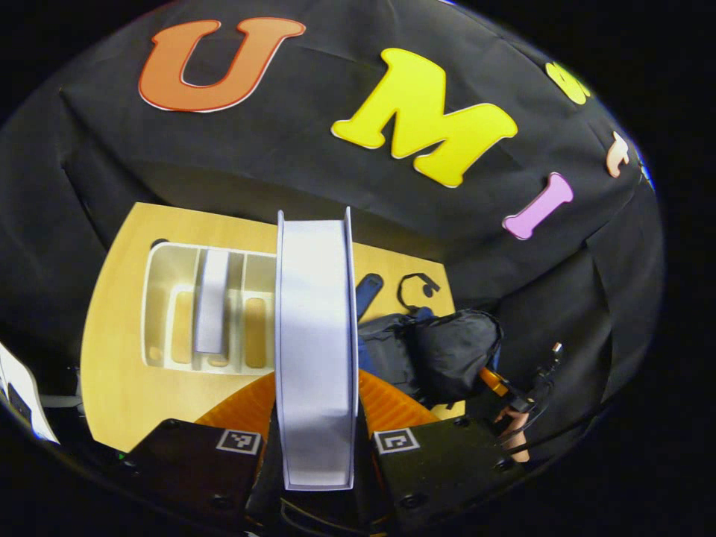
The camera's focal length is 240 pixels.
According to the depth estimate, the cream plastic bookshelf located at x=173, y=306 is 39.1 centimetres from the camera.
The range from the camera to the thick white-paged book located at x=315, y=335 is 10.1 centimetres.
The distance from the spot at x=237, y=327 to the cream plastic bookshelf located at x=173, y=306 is 16.0 centimetres.
